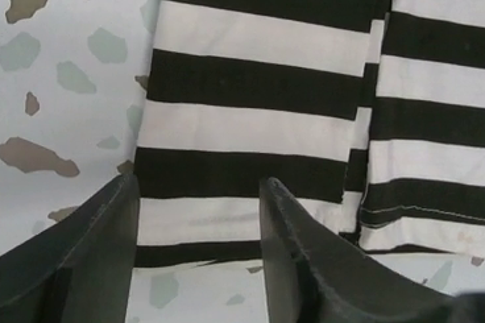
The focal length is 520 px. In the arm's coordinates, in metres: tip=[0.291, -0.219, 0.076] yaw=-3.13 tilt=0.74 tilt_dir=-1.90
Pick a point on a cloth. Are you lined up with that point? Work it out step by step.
Cloth: at (356, 8)
Going straight down, the gripper lands at: (158, 140)
Gap right in the picture ≈ 0.089 m
Gap up in the picture ≈ 0.053 m
Picture right, in the arm's axes = (cos(yaw), sin(yaw)) = (cos(-3.13), sin(-3.13)) = (-1.000, -0.012)
Picture up, in the arm's axes = (-sin(yaw), cos(yaw)) = (0.012, -1.000)
Move = gap right · picture right + gap up · picture up = 0.089 · (-1.000, -0.012) + 0.053 · (0.012, -1.000) = (-0.088, -0.054) m
New position = tip + move = (0.291, -0.219) + (-0.088, -0.054) = (0.203, -0.273) m
Length of the move = √((-0.088)² + (-0.054)²) = 0.103 m
Lined up (within 0.02 m)? 0.103 ≥ 0.02, so no
